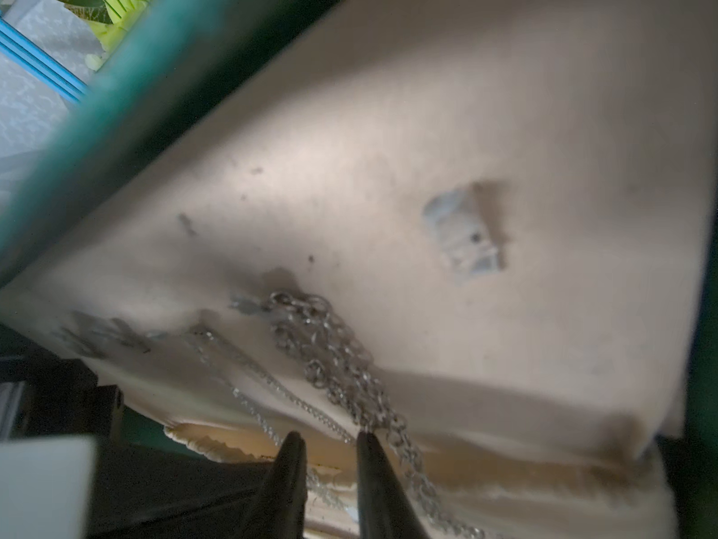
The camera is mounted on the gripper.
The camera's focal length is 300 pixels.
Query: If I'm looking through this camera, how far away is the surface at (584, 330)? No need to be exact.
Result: 0.06 metres
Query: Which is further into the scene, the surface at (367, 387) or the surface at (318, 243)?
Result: the surface at (367, 387)
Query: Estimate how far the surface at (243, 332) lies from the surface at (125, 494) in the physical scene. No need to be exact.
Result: 0.05 metres
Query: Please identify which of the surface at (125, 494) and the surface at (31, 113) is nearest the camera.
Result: the surface at (125, 494)
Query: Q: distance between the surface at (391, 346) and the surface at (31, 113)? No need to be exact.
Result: 0.63 metres
